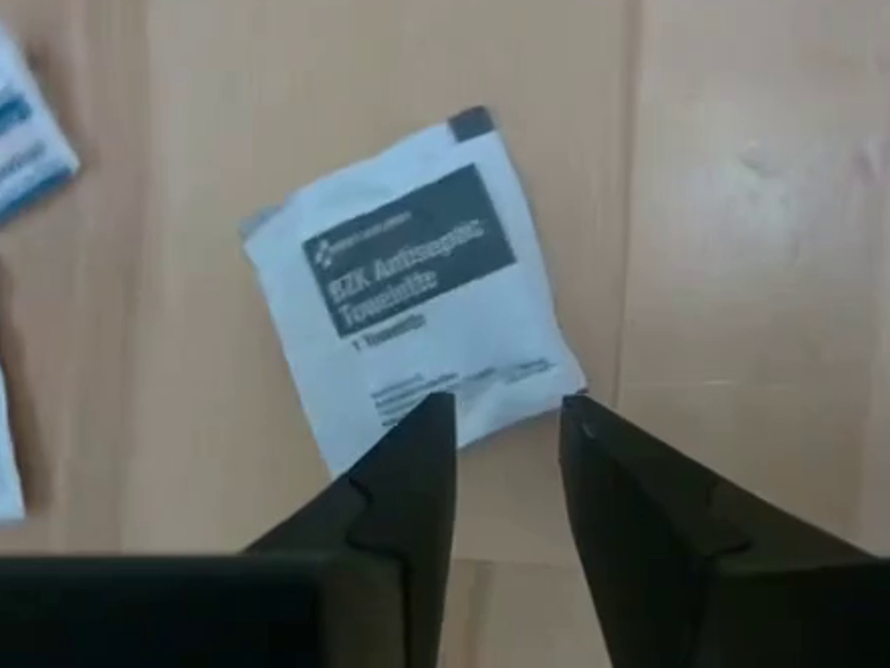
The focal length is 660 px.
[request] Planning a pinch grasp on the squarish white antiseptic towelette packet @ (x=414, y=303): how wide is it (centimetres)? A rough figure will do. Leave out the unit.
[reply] 5
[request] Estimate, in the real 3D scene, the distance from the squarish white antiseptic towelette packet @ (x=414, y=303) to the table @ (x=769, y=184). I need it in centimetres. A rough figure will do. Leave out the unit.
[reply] 7
